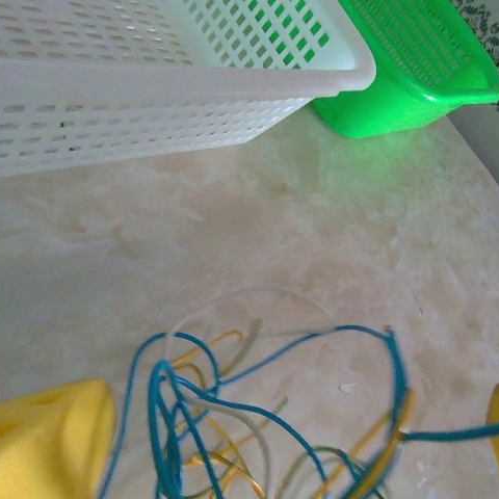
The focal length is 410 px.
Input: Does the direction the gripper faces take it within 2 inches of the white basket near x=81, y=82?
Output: Nope.
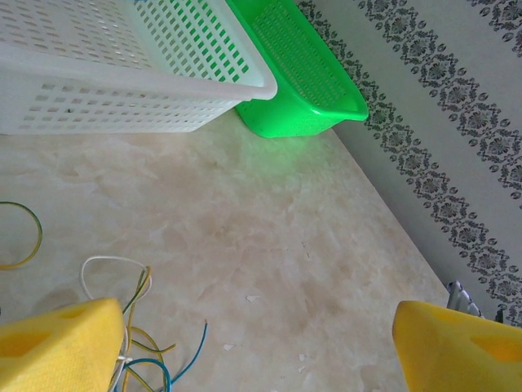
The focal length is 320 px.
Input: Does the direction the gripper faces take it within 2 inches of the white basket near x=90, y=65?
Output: Nope.
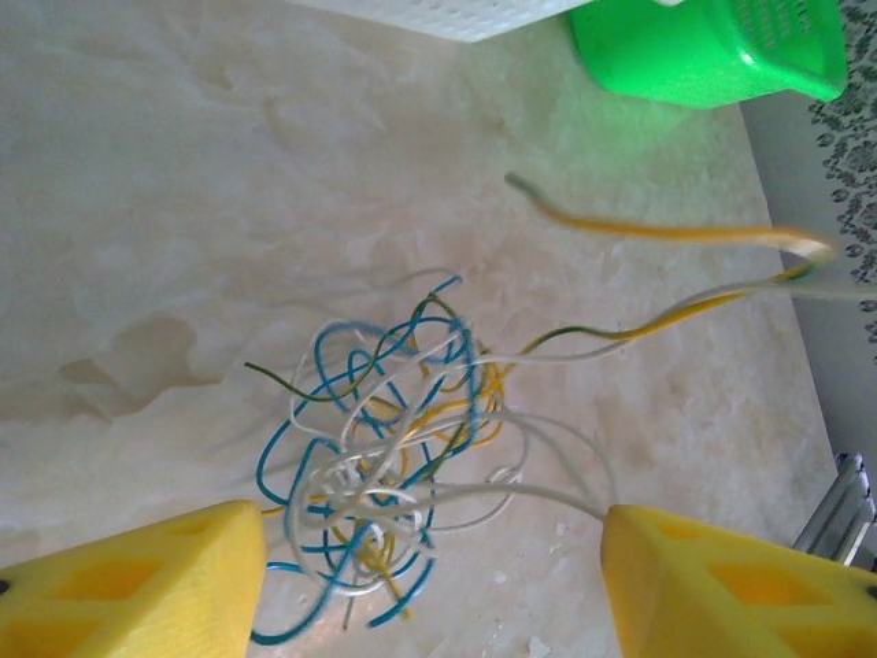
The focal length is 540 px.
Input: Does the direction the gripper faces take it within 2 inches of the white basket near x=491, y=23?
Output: Nope.
